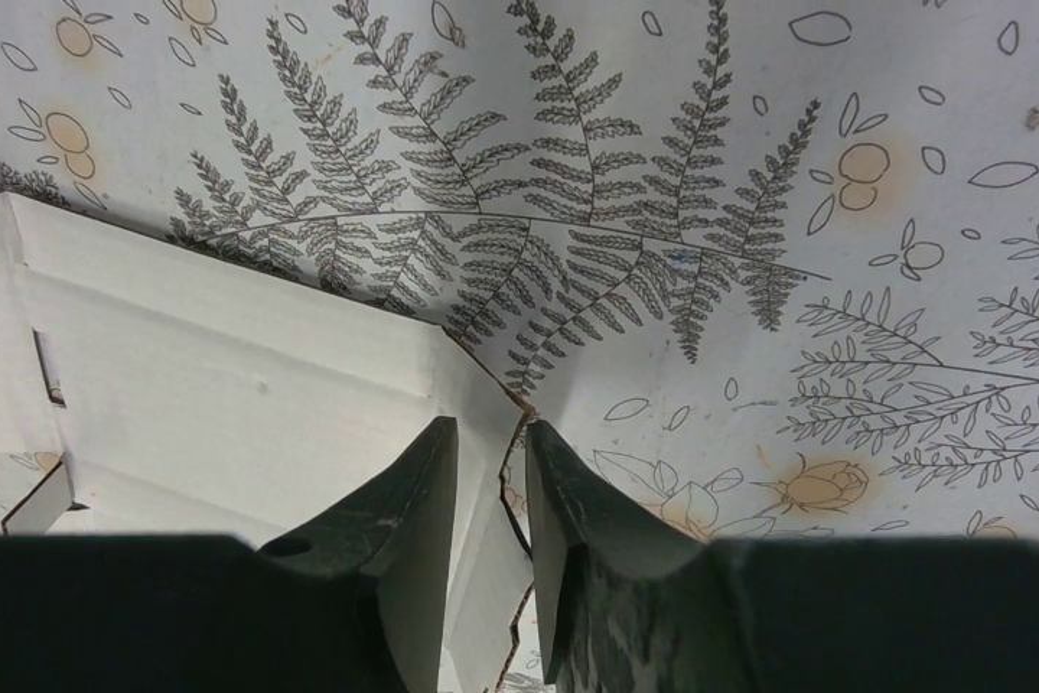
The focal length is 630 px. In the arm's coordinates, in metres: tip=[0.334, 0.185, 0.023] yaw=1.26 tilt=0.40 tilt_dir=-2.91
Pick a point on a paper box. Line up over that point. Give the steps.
Paper box: pixel (225, 390)
Spot straight below the gripper: (500, 403)
Error right in the picture ≈ -0.085 m
Error up in the picture ≈ -0.011 m (measured in the arm's xy plane; from this camera angle, the point appears above the landing spot)
Picture right, in the arm's axes = (cos(yaw), sin(yaw)) = (cos(1.26), sin(1.26)) = (0.306, 0.952)
Picture up, in the arm's axes = (-sin(yaw), cos(yaw)) = (-0.952, 0.306)
Move = error right × picture right + error up × picture up = -0.085 × (0.306, 0.952) + (-0.011) × (-0.952, 0.306) = (-0.016, -0.084) m
Target = tip + move = (0.334, 0.185) + (-0.016, -0.084) = (0.318, 0.101) m
Length of the move = √((-0.016)² + (-0.084)²) = 0.086 m
Lined up before the move (within 0.02 m)? 0.086 ≥ 0.02, so no
